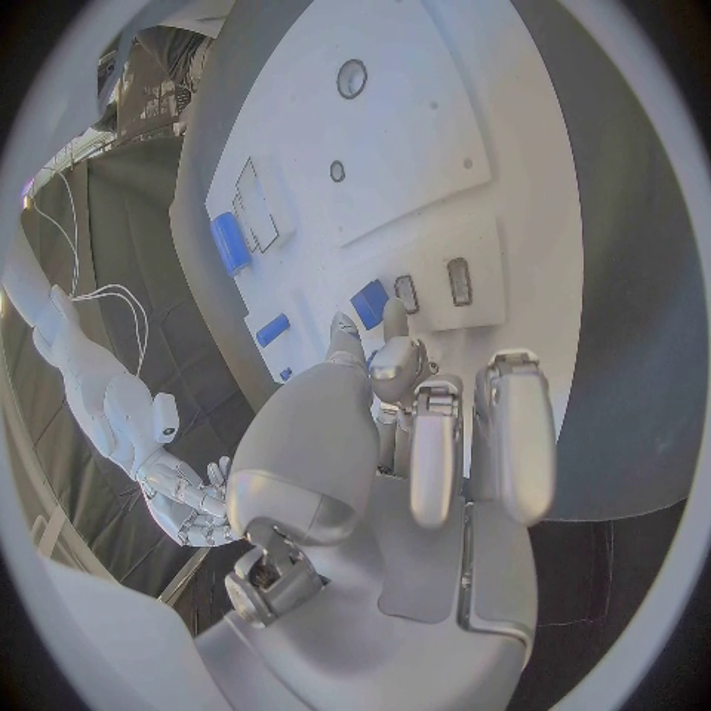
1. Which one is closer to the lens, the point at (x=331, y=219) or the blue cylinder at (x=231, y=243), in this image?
point at (x=331, y=219)
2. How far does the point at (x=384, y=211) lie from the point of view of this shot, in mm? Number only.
114
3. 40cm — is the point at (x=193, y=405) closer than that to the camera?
no
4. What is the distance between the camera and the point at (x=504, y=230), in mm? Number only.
87
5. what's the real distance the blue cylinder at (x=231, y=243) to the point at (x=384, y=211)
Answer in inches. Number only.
7.7
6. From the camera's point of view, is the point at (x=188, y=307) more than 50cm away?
yes
